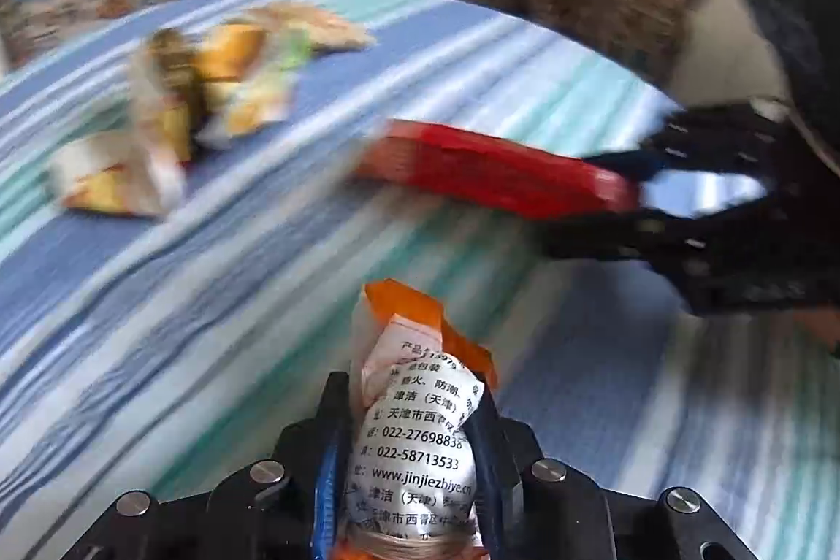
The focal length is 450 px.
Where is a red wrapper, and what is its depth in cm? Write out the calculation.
Pixel: (481, 167)
Endpoints: (490, 208), (507, 140)
Span in the image = √((507 - 490)² + (208 - 140)²) = 70 px
Physical span ≈ 3.0 cm
Distance = focal length × physical span / span in the image = 450 × 3.0 / 70 = 19.3 cm
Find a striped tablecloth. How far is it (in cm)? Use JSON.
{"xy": [43, 313], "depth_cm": 14.0}
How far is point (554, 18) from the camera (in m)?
0.794
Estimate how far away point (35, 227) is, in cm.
16.4
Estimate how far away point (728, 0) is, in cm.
53.2
